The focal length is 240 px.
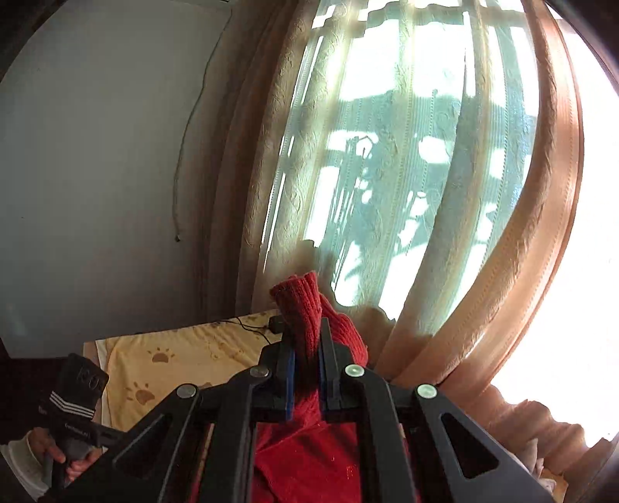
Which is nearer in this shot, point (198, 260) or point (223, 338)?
point (223, 338)

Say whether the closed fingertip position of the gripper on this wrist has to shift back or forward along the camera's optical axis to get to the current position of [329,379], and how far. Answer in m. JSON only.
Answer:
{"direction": "back", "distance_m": 0.054}

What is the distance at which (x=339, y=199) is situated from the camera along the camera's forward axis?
0.632 metres

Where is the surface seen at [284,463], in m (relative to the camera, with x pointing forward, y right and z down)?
(0.284, -0.033, 0.326)

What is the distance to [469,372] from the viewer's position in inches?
15.05

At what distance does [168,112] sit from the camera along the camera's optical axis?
0.791 meters

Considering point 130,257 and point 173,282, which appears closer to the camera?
point 130,257

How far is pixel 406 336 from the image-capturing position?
1.634 ft

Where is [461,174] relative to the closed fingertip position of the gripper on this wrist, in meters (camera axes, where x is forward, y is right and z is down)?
(0.221, 0.291, -0.202)

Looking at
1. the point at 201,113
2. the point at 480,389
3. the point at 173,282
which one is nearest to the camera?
the point at 480,389

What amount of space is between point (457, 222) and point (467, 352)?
26.1cm

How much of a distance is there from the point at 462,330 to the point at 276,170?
696mm

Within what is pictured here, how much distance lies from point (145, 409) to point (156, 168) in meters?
0.983

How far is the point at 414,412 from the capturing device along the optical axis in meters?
0.058

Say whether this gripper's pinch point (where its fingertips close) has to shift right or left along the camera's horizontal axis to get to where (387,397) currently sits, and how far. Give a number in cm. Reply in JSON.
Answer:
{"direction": "right", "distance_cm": 2.4}

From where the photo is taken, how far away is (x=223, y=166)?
3.017ft

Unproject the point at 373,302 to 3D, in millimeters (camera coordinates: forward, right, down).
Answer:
(613, 183, 106)

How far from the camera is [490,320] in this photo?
0.328 meters

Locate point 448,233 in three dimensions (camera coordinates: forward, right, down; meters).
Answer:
(0.393, 0.275, -0.056)

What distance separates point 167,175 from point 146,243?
34.2 cm

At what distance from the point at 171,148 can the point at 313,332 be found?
114.6cm

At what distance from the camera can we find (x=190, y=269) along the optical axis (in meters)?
1.156

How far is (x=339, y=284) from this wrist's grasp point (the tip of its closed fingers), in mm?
532

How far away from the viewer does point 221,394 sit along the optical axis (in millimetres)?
68

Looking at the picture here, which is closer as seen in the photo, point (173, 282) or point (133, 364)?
point (133, 364)

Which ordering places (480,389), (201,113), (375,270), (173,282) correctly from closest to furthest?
(480,389), (375,270), (201,113), (173,282)

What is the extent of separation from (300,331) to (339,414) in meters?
0.039
